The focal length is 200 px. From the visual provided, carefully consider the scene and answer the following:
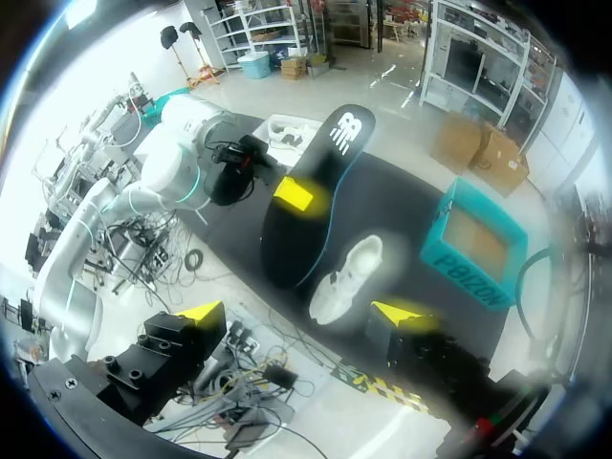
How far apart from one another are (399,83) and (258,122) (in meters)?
2.92

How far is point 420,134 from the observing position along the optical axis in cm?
181.3

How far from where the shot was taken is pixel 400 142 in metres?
1.79

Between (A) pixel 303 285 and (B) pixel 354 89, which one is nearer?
(A) pixel 303 285

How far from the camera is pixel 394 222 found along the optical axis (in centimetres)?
64.6

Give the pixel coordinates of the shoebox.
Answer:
[473,244]

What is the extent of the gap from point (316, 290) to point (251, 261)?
235 millimetres

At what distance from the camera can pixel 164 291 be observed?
1477 millimetres

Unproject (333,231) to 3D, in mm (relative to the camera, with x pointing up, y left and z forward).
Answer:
(0, -110, 667)

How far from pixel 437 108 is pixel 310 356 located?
10.773 feet

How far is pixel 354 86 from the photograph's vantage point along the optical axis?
239.3 centimetres

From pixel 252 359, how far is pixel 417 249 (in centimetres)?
112.5

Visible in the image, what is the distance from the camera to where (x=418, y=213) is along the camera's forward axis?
2.112ft

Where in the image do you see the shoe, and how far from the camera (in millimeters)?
[346,277], 468 millimeters

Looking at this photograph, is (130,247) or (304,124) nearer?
(304,124)

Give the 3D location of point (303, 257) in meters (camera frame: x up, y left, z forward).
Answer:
(-0.030, -0.004, 0.235)

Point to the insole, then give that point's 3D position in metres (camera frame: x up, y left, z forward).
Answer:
(306,201), at (0.035, -0.007, 0.228)

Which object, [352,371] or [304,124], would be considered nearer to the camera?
[304,124]

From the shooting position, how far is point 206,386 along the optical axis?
892 millimetres

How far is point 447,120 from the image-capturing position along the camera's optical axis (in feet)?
4.33
